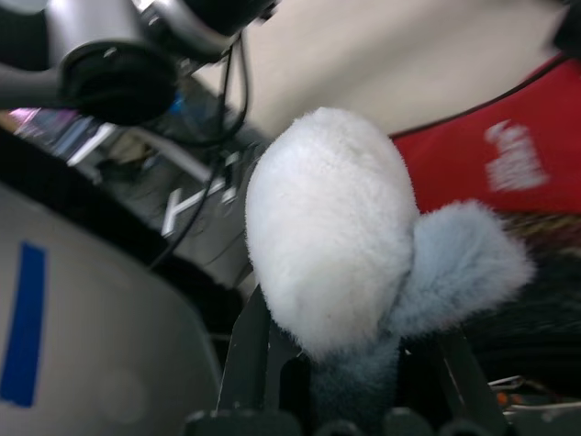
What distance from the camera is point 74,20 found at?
0.667 ft

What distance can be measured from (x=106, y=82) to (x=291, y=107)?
5.75 inches

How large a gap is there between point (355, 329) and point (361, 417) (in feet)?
0.057

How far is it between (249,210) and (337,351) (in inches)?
1.24

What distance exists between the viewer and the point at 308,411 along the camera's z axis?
0.207ft

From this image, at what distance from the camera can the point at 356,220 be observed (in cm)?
6.1

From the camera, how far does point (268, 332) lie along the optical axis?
6.5 cm

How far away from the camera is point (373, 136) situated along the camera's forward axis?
71mm

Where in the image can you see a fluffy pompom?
(331, 227)

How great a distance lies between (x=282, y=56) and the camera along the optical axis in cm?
35.8

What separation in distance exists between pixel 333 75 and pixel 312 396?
0.276 metres

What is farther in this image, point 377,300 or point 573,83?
point 573,83

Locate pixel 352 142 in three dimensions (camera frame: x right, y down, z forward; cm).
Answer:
(1.2, -1.4, 6.8)

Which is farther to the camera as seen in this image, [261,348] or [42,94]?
[42,94]

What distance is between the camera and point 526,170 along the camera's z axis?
0.166 metres

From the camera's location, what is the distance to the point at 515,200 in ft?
0.535

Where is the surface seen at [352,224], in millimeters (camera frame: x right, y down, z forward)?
(10, 1, 61)

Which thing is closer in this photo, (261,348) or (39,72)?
(261,348)
